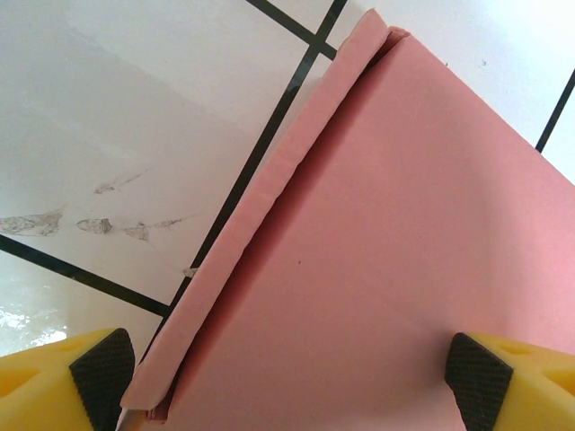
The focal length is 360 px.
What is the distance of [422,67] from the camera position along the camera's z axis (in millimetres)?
104

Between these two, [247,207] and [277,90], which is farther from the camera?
[277,90]

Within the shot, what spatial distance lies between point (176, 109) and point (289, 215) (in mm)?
49

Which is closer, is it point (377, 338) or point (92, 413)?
point (92, 413)

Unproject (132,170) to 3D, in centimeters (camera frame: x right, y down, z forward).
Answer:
(-4.6, -1.4, 10.7)

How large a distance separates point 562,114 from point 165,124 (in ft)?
0.514

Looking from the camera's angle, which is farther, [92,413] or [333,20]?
[333,20]

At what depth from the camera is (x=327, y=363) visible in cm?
10.0

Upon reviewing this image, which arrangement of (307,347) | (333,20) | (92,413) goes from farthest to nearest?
(333,20) → (307,347) → (92,413)

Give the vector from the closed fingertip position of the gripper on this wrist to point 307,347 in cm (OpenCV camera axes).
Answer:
(0.5, 0.1, 0.4)

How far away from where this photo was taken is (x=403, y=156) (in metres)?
0.102

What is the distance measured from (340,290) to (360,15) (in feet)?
0.303

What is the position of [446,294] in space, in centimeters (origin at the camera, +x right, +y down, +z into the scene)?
(5.0, 2.4, 10.9)

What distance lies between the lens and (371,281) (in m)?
0.101

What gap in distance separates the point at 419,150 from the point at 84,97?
98 mm

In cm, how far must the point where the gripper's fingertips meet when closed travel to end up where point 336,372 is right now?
1.8

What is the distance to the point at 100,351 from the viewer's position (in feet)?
0.264

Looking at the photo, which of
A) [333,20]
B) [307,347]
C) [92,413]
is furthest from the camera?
[333,20]

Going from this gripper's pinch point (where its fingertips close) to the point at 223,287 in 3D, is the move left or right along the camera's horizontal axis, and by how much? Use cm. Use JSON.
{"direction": "left", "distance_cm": 1.9}

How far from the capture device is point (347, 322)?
100 mm

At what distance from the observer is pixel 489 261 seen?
0.374 feet

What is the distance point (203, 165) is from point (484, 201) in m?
0.090

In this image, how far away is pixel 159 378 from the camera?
0.088 m

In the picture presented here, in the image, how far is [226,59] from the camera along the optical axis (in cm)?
11.1

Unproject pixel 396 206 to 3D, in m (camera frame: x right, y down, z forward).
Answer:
(0.032, -0.003, 0.102)

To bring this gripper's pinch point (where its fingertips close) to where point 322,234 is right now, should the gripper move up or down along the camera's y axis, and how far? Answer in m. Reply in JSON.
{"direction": "up", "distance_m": 0.029}
